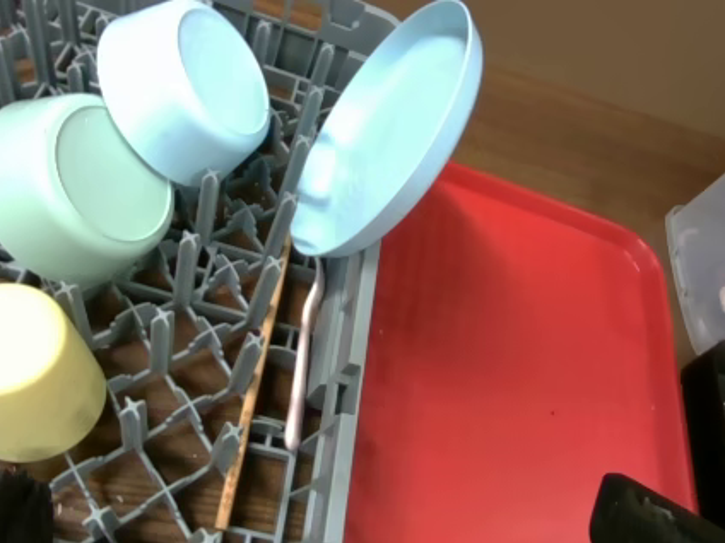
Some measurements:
Compute the displacement from the fingertips to the white plate at pixel x=390, y=127 in the end-effector frame. A rough figure will do. Reply in plain English.
It's 5 centimetres to the right, 1 centimetre up and 34 centimetres forward.

Does the chopsticks at pixel x=253, y=386 lie left or right of the jaws? Reply in plain English.
I'd say left.

how far in front of the tool tip is the chopsticks at pixel x=253, y=386, along the approach
A rough figure will do. Reply in plain English.
23 centimetres in the pointing direction.

